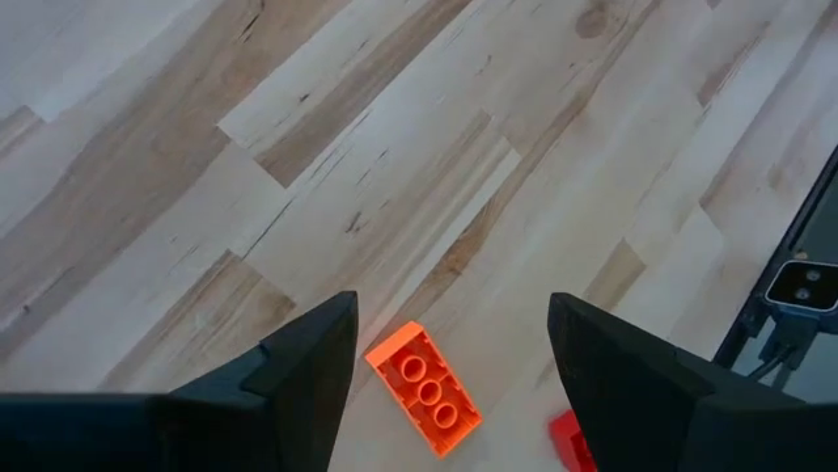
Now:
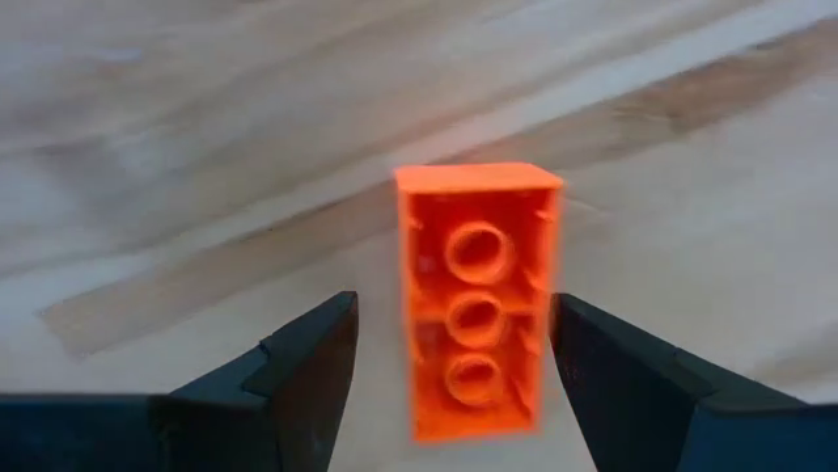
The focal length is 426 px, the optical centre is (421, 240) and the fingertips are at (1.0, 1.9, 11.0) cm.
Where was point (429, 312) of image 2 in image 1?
[411, 401]
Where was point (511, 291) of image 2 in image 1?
[436, 372]
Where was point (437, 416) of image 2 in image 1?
[442, 441]
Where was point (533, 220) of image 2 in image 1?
[425, 344]
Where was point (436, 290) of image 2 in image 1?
[408, 391]
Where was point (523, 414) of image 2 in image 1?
[474, 416]
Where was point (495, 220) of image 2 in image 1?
[412, 353]
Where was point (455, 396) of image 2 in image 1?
[442, 427]
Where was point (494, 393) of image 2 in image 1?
[457, 416]
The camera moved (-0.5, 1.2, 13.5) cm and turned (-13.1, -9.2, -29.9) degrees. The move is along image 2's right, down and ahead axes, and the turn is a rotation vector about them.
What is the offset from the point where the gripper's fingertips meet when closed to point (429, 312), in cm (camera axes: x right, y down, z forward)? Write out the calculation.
Same point in image 1: (411, 401)
Lens distortion: small, but there's too little parallax to triangulate reliably
Estimated depth ≈ 9.4 cm
Right of the camera = (x - centre x) * depth / focal length = (429 - 421) * 9.4 / 426 = 0.2 cm
Down from the camera = (y - centre y) * depth / focal length = (312 - 240) * 9.4 / 426 = 1.6 cm
Offset = (right, down, depth) - fingertips = (0.2, 1.6, 9.4) - (1.0, 1.9, 11.0) = (-0.8, -0.3, -1.6) cm
Is that point where the fingertips would close? yes
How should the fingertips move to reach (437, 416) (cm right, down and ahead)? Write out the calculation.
Same point in image 1: (442, 441)
Lens distortion: small
With the camera's turn undone = (442, 441) rotated by (13.1, 9.2, 29.9) degrees = (432, 338)
Shift in y = 338 - 416 = -78 px
Pixels from centre = 338 - 240 = 98 px
Depth = (focal length * move down - pixels from centre * move ahead) / shift = (426 * 1.2 - 98 * 13.5) / (-78) = (511.2 - 1323) / (-78) = -811.8 / (-78) = 10.4 cm
Right of the camera = (x - centre x) * depth / focal length = (437 - 421) * 10.4 / 426 = 0.4 cm
Down from the camera = (y - centre y) * depth / focal length = (416 - 240) * 10.4 / 426 = 4.3 cm
Offset = (right, down, depth) - fingertips = (0.4, 4.3, 10.4) - (1.0, 1.9, 11.0) = (-0.6, 2.4, -0.6) cm
Is that point where the fingertips would close? no
